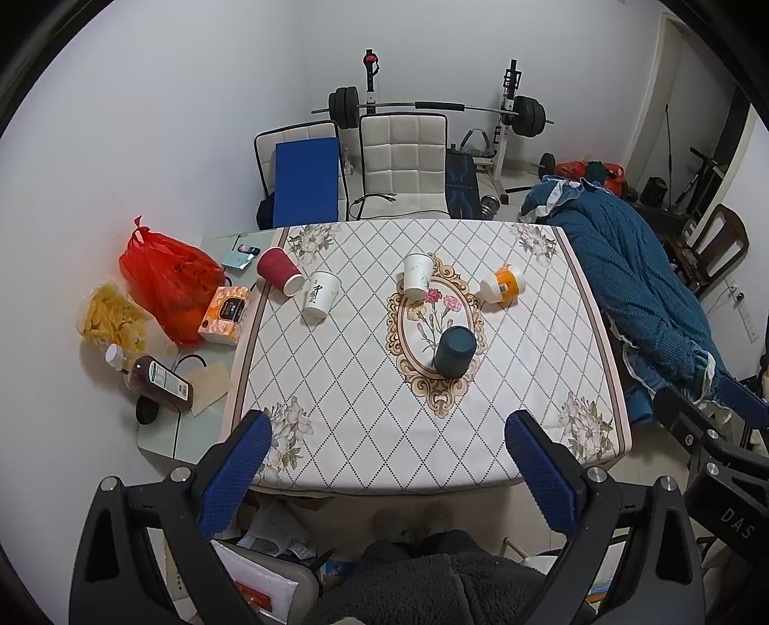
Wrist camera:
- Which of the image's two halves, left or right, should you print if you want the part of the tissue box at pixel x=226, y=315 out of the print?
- Right.
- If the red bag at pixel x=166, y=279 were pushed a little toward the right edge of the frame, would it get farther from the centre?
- No.
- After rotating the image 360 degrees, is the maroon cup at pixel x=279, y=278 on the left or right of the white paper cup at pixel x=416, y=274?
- Left.
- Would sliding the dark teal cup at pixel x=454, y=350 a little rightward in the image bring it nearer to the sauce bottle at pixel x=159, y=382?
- No.
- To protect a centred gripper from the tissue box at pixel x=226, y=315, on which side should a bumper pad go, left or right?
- Left.
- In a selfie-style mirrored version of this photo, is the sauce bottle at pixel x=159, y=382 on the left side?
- No.
